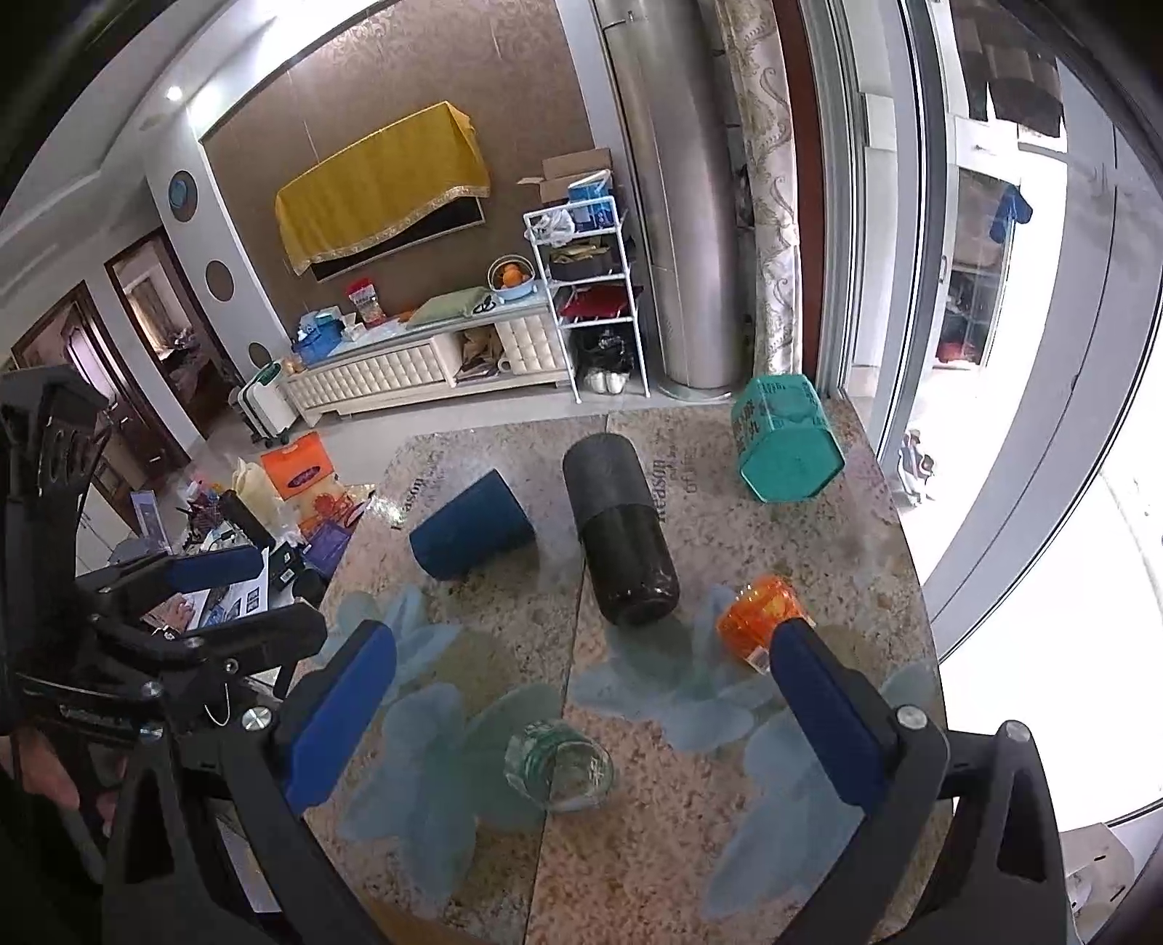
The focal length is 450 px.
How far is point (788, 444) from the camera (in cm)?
36.9
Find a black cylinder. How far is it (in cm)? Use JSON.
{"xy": [616, 516], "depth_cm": 36.7}
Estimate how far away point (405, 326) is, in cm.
193.7
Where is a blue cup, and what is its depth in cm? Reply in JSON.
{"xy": [482, 523], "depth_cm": 41.8}
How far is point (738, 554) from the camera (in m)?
0.396
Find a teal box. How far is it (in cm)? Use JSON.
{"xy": [789, 451], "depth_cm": 37.3}
